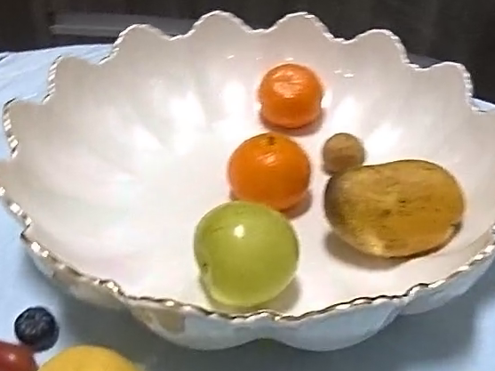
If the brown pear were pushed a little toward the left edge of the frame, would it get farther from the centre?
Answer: No
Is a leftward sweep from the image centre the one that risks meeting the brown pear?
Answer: No
